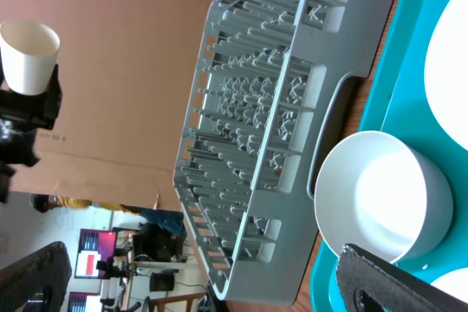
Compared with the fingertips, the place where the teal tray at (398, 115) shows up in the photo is higher.
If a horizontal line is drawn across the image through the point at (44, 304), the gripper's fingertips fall above it.
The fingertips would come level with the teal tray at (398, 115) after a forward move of 19.6 cm.
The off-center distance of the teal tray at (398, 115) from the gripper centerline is 19.2 cm right.
